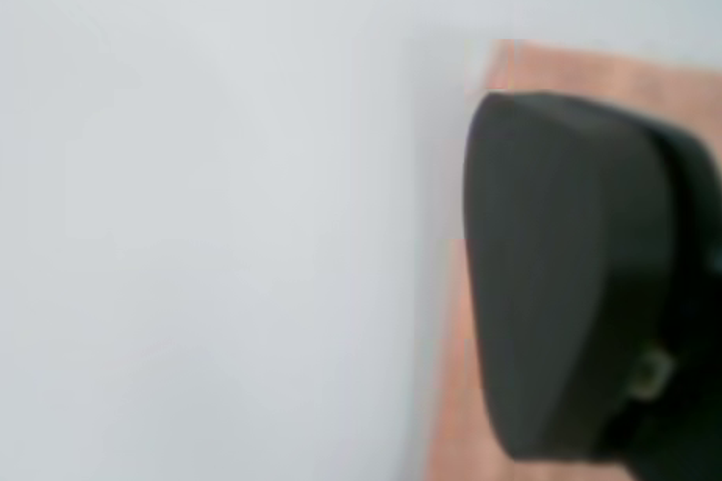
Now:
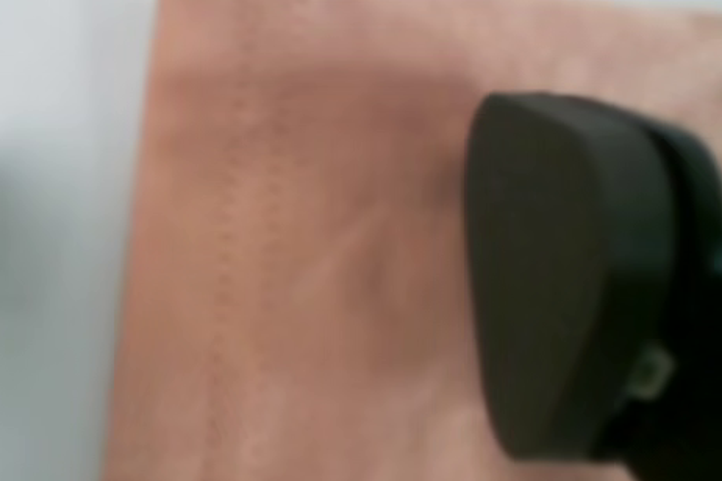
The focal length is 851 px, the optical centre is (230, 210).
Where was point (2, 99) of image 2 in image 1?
[395, 130]
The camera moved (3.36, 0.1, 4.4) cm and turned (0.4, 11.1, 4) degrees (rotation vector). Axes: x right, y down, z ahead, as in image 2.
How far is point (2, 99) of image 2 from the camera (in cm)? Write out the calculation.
In image 1: (395, 130)
Lens distortion: small
Without the rotation = (395, 130) rotated by (-0.4, -11.1, -4) degrees = (223, 132)
Shift in x = 223 - 2 = 221 px
Pixels from centre = 223 - 230 = -7 px
Depth = (focal length × move right - pixels from centre × move ahead) / shift = (851 × 3.36 - (-7) × 4.4) / 221 = (2859.36 - (-30.8)) / 221 = 2890.16 / 221 = 13.1 cm
